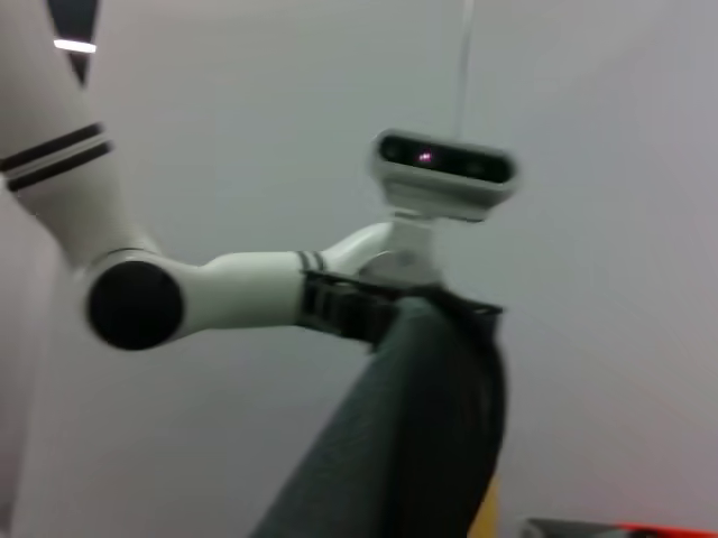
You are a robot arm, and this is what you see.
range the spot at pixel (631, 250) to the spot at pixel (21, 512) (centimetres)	66.6
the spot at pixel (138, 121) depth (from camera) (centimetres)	71.4
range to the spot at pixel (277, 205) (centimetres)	70.4
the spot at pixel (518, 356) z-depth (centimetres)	69.2
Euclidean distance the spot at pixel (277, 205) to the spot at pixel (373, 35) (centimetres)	20.7
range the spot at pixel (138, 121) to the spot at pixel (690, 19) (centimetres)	60.3
